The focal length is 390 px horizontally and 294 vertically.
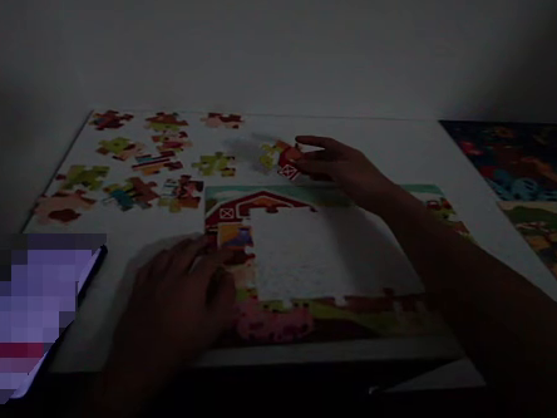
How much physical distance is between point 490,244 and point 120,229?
1.396ft

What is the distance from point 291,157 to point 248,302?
222 mm

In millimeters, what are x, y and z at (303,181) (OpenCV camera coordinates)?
(31, -49, 492)

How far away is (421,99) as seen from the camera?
66.1cm

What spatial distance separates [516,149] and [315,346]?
0.53m

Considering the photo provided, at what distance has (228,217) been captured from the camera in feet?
1.52

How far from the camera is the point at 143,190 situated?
1.570 ft

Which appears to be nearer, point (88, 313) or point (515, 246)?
point (88, 313)

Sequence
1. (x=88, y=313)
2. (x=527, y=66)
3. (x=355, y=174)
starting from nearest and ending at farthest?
(x=88, y=313)
(x=355, y=174)
(x=527, y=66)

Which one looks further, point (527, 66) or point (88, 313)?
point (527, 66)

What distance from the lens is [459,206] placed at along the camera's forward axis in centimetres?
52.6

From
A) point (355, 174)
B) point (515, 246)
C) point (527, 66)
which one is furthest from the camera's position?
point (527, 66)

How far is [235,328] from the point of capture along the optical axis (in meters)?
0.38

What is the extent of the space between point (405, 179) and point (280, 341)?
0.33 meters

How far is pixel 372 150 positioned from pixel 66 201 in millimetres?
435

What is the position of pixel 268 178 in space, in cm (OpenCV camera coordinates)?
(-1.3, -5.7, 52.1)

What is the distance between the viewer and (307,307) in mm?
399

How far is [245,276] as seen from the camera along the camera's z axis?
414 mm

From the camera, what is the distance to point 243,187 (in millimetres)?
504

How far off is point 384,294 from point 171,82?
511 millimetres

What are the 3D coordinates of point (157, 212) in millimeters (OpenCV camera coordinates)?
(-140, 3, 459)

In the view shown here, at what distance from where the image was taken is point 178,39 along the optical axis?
1.891 ft
